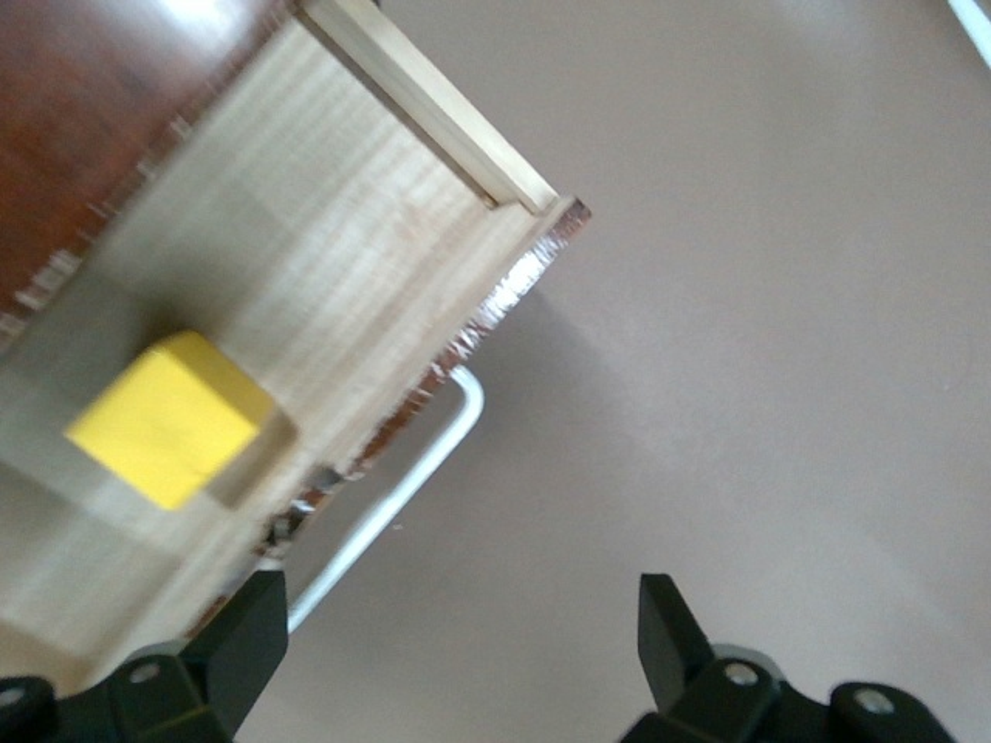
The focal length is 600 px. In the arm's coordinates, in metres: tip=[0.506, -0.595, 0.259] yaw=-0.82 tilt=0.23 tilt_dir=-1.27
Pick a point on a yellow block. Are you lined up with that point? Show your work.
Yellow block: pixel (183, 410)
Spot straight below the gripper: (406, 398)
Error right in the image ≈ -0.092 m
Error up in the image ≈ 0.039 m
Image right, in the arm's axes = (cos(yaw), sin(yaw)) = (cos(-0.82), sin(-0.82)) = (0.682, -0.731)
Image up, in the arm's axes = (-sin(yaw), cos(yaw)) = (0.731, 0.682)
Move = error right * image right + error up * image up = -0.092 * (0.682, -0.731) + 0.039 * (0.731, 0.682) = (-0.034, 0.094) m
Target = tip + move = (0.506, -0.595) + (-0.034, 0.094) = (0.472, -0.501) m
Distance to move = sqrt((-0.034)^2 + 0.094^2) = 0.100 m
Lined up (within 0.02 m)? 0.100 >= 0.02, so no
